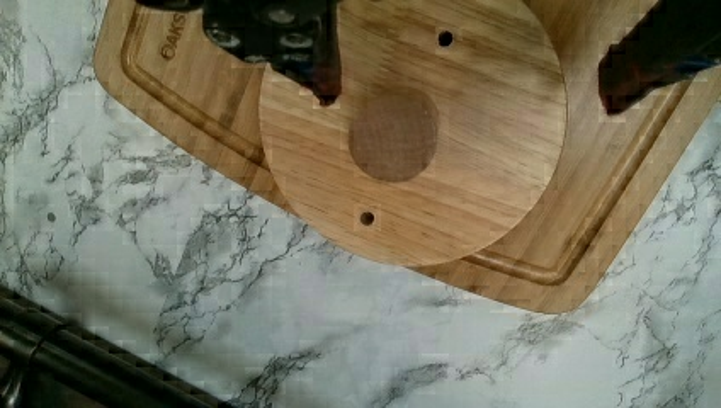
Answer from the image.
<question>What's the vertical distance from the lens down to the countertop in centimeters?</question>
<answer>28.8 cm</answer>
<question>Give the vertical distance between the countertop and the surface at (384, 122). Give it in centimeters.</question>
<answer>10.8 cm</answer>
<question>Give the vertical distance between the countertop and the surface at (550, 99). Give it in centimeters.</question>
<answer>5.7 cm</answer>
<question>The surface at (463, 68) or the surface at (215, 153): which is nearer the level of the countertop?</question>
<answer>the surface at (215, 153)</answer>
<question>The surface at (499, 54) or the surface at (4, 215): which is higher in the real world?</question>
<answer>the surface at (499, 54)</answer>
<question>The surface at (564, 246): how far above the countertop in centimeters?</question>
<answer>1.9 cm</answer>
